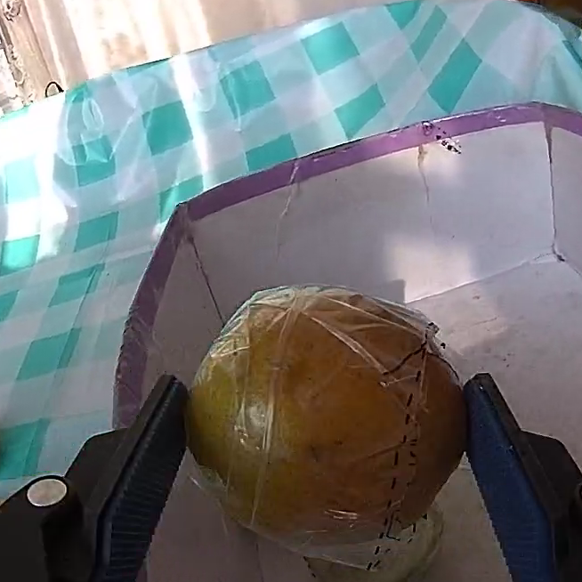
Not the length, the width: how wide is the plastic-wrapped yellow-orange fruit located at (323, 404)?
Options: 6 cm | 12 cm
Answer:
6 cm
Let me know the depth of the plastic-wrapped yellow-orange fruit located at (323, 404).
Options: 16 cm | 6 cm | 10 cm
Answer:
10 cm
